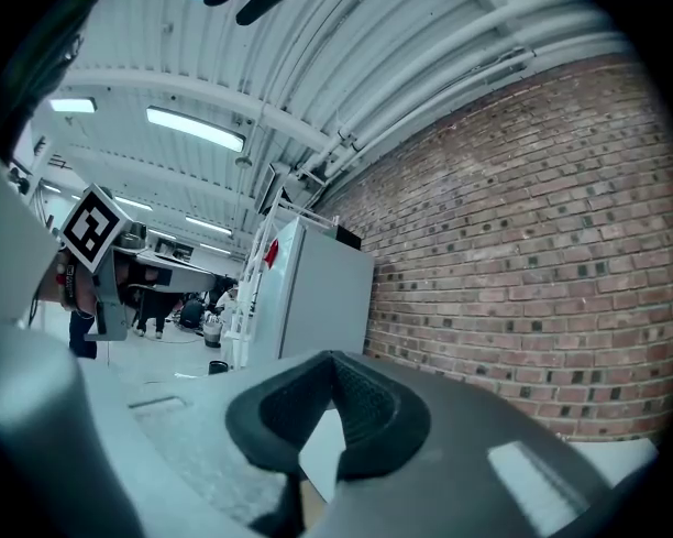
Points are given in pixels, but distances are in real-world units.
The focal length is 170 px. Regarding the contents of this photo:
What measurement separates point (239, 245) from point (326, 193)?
316.7 centimetres

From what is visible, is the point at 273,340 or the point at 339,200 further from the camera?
the point at 339,200

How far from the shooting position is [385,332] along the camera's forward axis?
3.028 feet

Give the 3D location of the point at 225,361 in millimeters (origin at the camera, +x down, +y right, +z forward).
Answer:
(1134, -1352, 1656)

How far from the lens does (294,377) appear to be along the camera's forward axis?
0.073 m

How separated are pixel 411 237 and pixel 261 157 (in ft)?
7.488

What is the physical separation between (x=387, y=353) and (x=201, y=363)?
2.493 metres

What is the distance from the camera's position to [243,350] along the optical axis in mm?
1096

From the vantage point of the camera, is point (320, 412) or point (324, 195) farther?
point (324, 195)

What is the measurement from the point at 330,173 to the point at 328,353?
73.89 inches

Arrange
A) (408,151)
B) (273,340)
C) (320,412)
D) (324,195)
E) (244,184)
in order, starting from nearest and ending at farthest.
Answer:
(320,412)
(273,340)
(408,151)
(324,195)
(244,184)

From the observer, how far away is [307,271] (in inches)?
30.13

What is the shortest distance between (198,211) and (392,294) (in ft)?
15.657

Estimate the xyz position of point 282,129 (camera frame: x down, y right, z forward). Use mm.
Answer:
(-1445, -553, 1379)

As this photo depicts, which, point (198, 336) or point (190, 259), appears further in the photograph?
point (190, 259)

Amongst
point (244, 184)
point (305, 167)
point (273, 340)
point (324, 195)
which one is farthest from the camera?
point (244, 184)

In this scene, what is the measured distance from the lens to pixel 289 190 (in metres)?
2.124

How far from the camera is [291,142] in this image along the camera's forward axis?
1.722 metres

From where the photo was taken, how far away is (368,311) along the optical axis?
1.070 metres

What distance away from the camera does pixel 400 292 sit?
3.014 ft

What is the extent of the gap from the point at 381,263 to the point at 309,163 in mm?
1463

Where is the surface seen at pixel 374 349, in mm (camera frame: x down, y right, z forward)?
(490, 233, 948)

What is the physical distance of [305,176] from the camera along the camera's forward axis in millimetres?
1915
